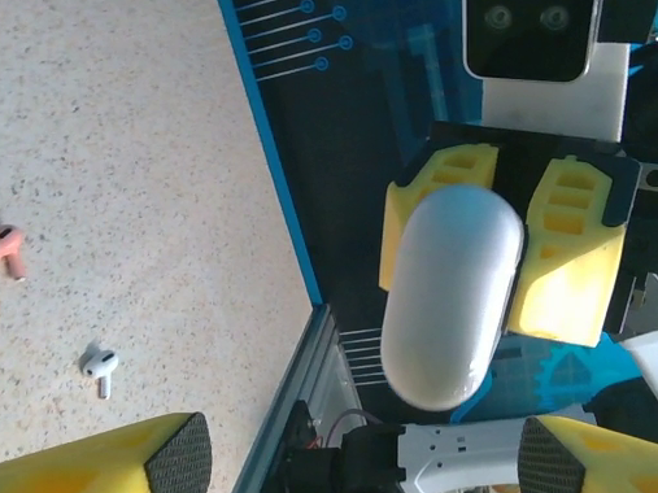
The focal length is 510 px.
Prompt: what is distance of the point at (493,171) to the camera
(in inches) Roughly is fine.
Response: 7 in

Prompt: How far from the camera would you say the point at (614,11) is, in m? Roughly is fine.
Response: 0.15 m

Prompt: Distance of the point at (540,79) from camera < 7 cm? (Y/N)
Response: N

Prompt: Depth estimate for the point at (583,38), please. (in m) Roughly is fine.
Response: 0.16 m

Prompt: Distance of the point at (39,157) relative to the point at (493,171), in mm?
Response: 286 mm

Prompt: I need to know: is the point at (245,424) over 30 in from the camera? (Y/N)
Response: N

